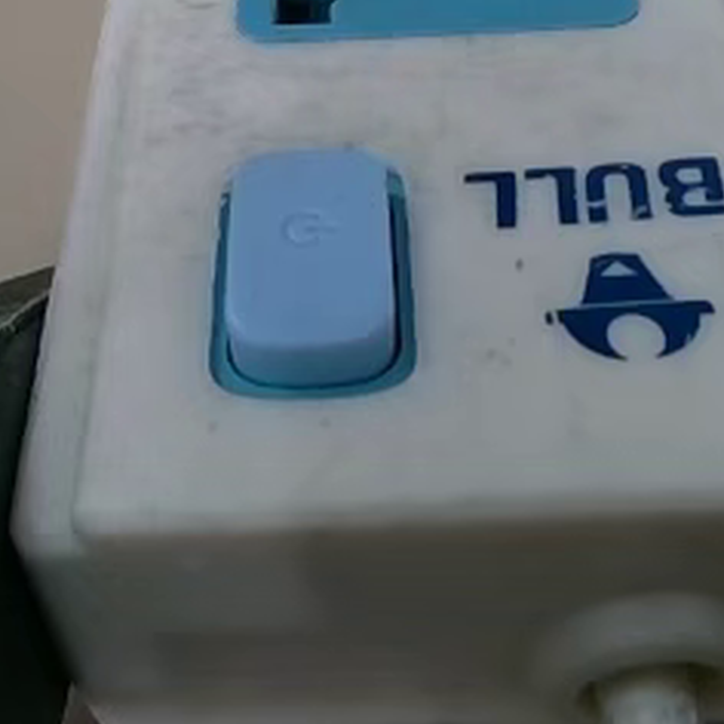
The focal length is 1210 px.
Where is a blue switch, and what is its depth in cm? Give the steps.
Pixel: (311, 320)
Opposite edges: (222, 271), (397, 271)
Apparent size = 397 - 222 = 175 px
Physical size ≈ 1.1 cm
Distance = focal length * physical size / apparent size = 1210 * 1.1 / 175 = 7.6 cm
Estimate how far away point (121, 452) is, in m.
0.069
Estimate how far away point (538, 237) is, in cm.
7.9
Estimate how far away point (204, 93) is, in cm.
9.1
